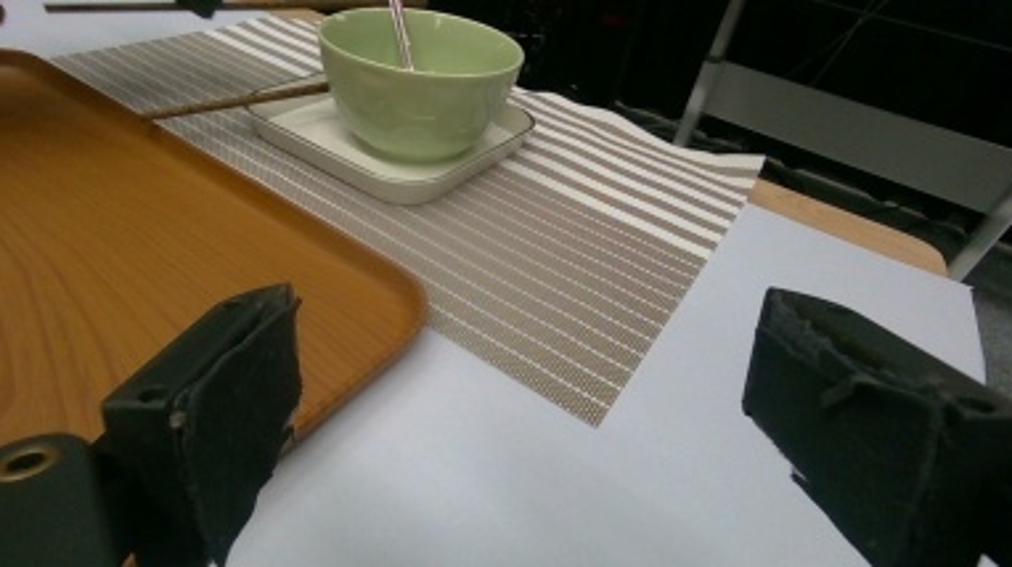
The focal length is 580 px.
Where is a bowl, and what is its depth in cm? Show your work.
Position in the image: (417, 112)
Edge pixels: (332, 84), (509, 84)
Apparent span = 509 − 332 = 177 px
True span ≈ 9.9 cm
Depth = focal length × true span / apparent span = 580 × 9.9 / 177 = 32.4 cm
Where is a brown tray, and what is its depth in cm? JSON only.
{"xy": [86, 231], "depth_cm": 26.2}
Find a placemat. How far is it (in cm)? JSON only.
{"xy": [557, 253], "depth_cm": 30.6}
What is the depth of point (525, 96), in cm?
47.8
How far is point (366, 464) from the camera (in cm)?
19.4
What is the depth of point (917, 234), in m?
1.656
